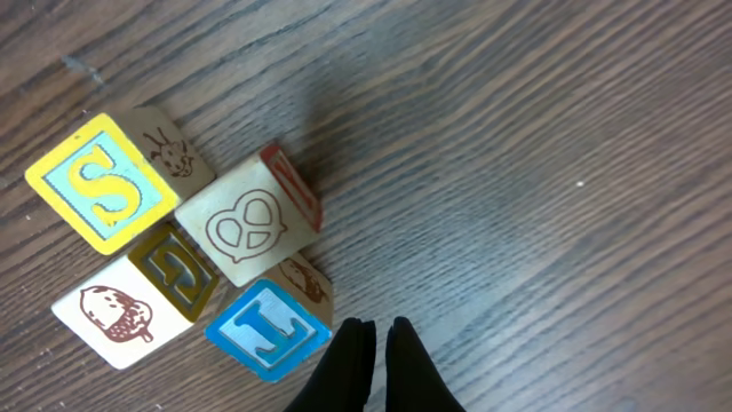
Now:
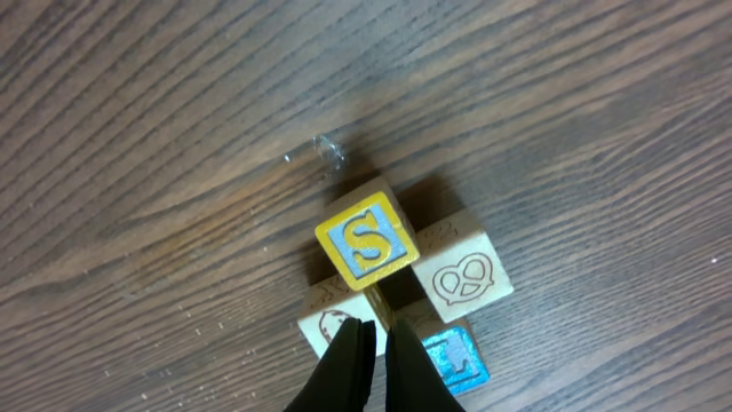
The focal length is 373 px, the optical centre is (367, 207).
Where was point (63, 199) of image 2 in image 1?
out of view
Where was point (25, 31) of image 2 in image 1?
out of view
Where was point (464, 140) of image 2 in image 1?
[256, 51]
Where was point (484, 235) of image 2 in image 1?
[259, 164]
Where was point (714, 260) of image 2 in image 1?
[580, 183]
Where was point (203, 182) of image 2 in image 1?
out of view
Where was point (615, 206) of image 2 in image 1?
[460, 125]
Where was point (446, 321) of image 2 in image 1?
[238, 283]
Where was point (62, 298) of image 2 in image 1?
out of view
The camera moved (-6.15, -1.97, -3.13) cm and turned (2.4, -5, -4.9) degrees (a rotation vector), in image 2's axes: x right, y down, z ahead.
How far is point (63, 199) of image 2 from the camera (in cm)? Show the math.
Same point in image 1: out of view, so can't triangulate
Depth ≈ 17.0 cm
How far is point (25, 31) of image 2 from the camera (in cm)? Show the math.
Same point in image 1: out of view, so can't triangulate
Depth ≈ 15.1 cm
